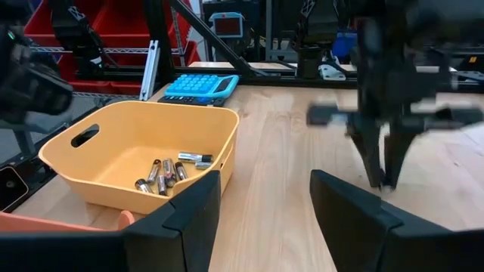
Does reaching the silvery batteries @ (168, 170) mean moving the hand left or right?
left
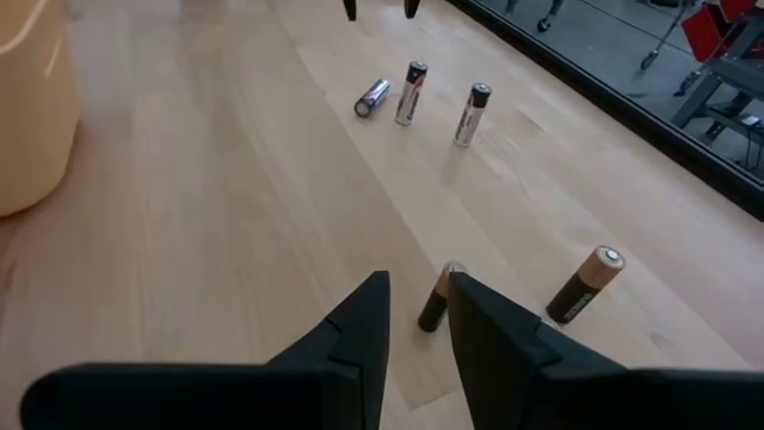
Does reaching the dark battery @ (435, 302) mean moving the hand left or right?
right
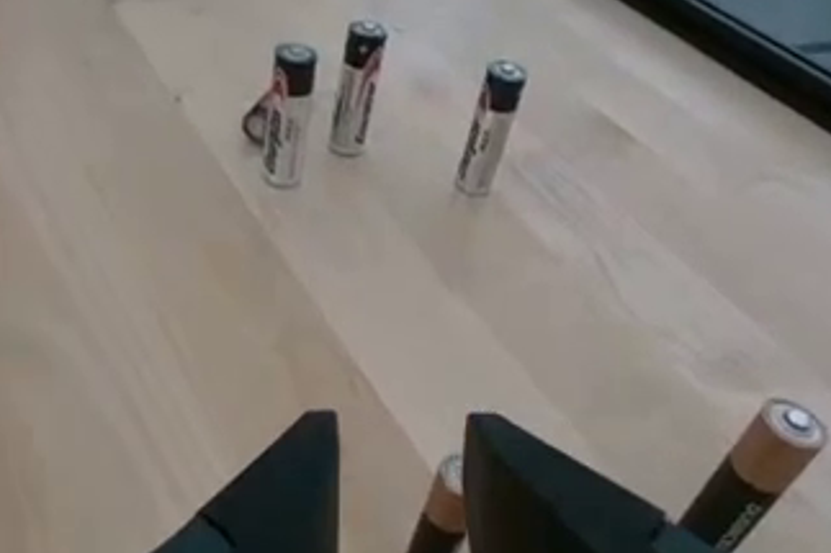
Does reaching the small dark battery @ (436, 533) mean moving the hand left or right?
right
